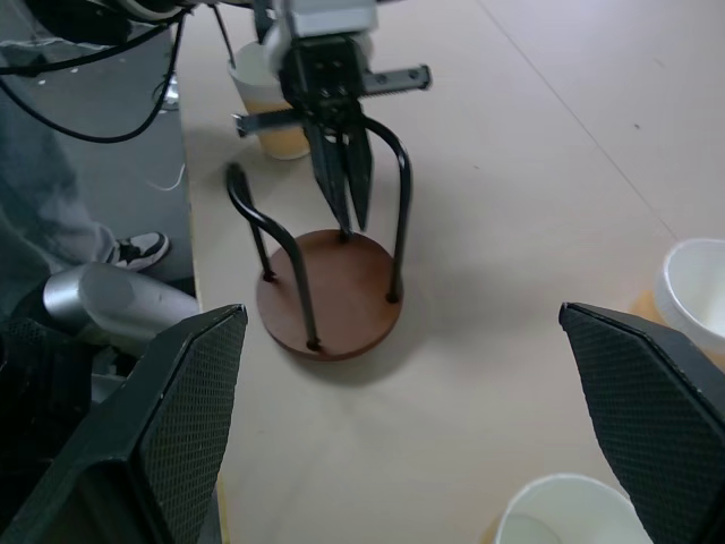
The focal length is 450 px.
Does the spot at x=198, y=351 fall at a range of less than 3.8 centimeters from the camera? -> no
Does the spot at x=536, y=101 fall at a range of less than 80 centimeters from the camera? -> yes
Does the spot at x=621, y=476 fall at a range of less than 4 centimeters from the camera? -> no
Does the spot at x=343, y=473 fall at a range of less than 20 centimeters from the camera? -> no
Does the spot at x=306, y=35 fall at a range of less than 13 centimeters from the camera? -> no
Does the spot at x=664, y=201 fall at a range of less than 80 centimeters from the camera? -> yes
